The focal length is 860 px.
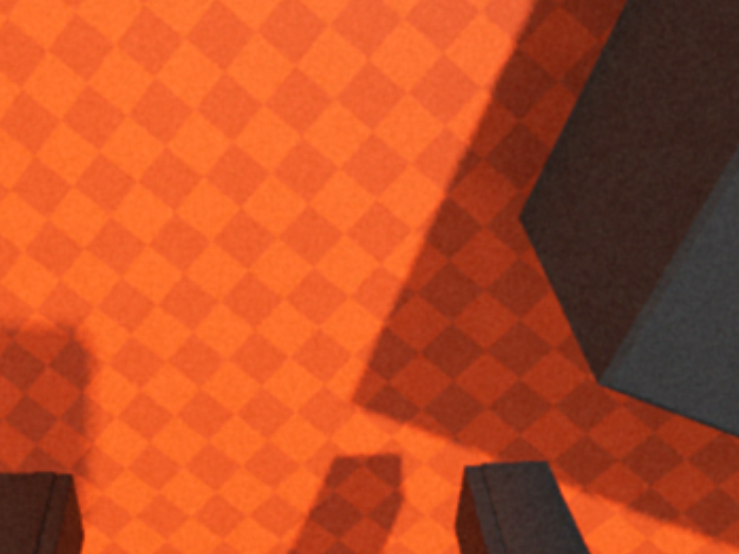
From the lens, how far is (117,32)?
0.14 meters

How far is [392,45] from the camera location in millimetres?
136

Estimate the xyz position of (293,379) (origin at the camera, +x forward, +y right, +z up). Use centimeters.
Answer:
(16.0, -1.4, -1.9)

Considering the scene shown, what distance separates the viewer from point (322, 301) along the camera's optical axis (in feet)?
0.50

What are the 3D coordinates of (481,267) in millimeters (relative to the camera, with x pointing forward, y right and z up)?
(151, 19, 2)

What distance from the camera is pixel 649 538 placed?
0.17m

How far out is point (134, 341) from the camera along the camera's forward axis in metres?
0.16

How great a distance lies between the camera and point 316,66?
0.452 feet

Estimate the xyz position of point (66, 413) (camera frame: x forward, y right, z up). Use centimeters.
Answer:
(16.3, -5.9, -2.7)

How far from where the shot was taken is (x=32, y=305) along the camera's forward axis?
155mm

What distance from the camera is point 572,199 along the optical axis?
0.12 metres

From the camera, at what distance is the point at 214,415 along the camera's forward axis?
163mm
